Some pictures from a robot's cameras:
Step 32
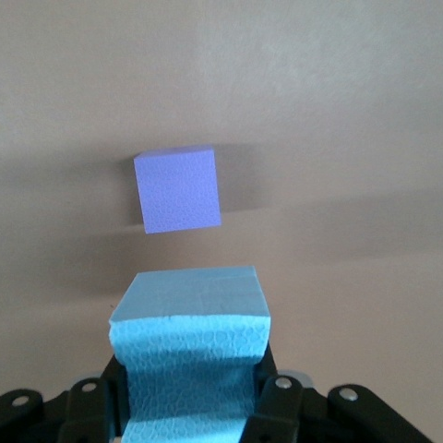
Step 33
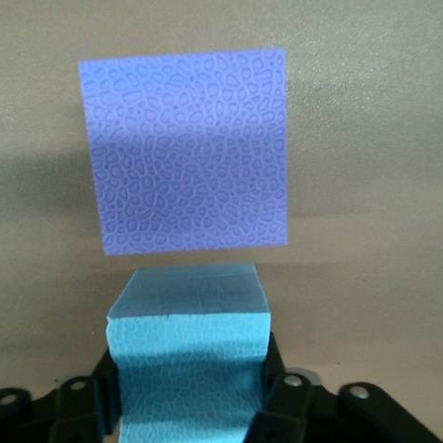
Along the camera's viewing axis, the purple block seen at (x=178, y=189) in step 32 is 26.7 cm out.
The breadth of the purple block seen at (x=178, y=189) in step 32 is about 5.9 cm.
